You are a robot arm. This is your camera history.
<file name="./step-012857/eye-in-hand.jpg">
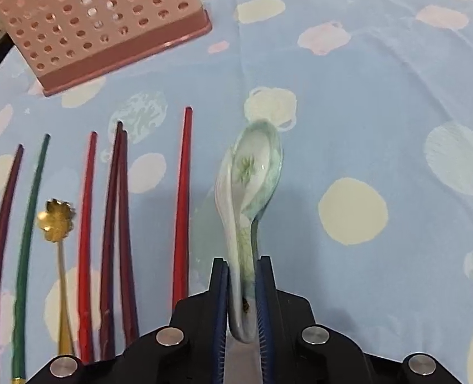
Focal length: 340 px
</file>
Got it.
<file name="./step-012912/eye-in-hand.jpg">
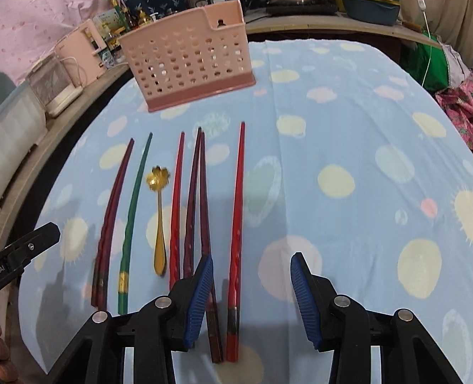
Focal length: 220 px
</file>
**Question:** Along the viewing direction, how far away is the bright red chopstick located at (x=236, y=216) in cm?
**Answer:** 18.3 cm, roughly.

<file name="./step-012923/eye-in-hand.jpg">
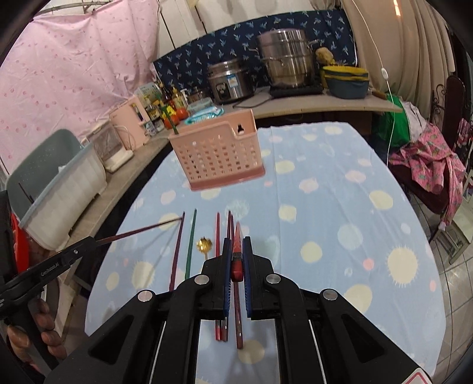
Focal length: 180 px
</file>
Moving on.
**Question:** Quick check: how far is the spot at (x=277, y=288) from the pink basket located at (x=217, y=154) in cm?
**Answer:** Approximately 34.7 cm.

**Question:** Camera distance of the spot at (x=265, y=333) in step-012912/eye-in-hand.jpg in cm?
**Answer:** Somewhere near 12.5 cm.

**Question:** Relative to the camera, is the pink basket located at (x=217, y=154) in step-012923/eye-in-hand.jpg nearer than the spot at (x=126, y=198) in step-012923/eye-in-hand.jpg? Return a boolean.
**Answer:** True

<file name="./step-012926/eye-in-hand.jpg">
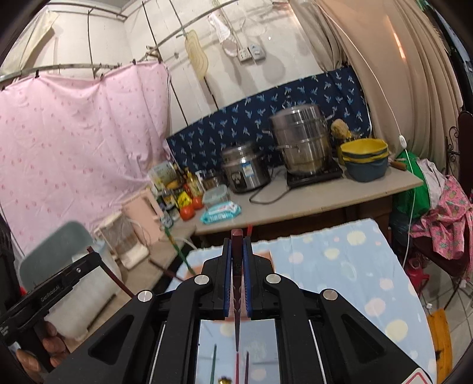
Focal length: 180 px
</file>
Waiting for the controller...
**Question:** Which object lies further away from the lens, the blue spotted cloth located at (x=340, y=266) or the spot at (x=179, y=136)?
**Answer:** The farther one is the spot at (x=179, y=136).

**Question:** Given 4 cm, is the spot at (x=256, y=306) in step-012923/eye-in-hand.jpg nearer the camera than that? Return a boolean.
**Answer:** False

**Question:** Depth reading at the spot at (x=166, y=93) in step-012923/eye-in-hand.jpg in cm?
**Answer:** The spot at (x=166, y=93) in step-012923/eye-in-hand.jpg sits about 110.6 cm away.

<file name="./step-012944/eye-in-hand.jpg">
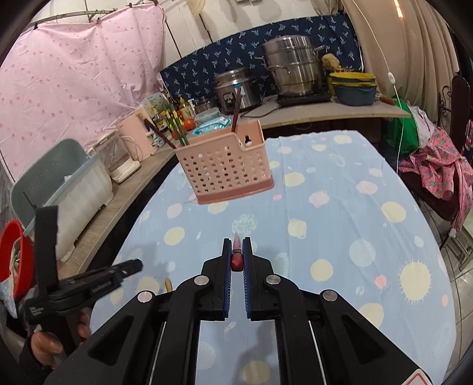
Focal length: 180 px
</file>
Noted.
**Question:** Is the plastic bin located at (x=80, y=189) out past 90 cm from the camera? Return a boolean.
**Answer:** False

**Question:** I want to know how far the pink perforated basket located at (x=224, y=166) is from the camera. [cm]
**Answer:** The camera is 37.4 cm from the pink perforated basket located at (x=224, y=166).

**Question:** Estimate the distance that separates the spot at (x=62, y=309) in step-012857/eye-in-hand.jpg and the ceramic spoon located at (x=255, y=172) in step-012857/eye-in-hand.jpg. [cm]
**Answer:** Just about 13.4 cm.

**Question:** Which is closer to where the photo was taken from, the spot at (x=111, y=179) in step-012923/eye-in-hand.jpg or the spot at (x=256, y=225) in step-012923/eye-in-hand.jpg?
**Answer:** The spot at (x=256, y=225) in step-012923/eye-in-hand.jpg is nearer the lens.

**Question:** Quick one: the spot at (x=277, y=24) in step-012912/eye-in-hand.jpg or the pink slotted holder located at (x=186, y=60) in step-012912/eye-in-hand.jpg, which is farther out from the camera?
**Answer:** I think the spot at (x=277, y=24) in step-012912/eye-in-hand.jpg.

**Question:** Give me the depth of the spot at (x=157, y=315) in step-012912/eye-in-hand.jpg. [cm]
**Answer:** Somewhere near 6.7 cm.

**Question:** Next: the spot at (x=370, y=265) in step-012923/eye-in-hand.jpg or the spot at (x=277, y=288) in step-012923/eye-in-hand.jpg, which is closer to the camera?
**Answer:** The spot at (x=277, y=288) in step-012923/eye-in-hand.jpg, it seems.

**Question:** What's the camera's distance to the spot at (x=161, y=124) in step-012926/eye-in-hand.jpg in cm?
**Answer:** 123.5 cm.

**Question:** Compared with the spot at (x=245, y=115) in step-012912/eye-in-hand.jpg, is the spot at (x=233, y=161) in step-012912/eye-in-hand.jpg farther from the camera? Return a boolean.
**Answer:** False

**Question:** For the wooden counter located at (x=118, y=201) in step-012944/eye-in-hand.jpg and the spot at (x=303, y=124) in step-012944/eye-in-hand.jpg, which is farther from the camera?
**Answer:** The spot at (x=303, y=124) in step-012944/eye-in-hand.jpg, I'd say.

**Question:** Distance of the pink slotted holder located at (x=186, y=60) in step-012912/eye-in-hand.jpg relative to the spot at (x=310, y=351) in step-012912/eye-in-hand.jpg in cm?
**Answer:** approx 36.2 cm

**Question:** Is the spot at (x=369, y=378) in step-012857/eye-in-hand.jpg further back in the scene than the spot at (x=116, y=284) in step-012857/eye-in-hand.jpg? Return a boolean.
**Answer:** False

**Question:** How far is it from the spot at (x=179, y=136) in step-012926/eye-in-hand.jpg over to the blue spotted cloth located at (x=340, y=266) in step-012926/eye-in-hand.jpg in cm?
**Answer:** Estimated: 132.0 cm.

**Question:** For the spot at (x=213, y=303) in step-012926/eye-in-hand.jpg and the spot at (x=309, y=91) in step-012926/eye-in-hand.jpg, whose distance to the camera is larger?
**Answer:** the spot at (x=309, y=91) in step-012926/eye-in-hand.jpg

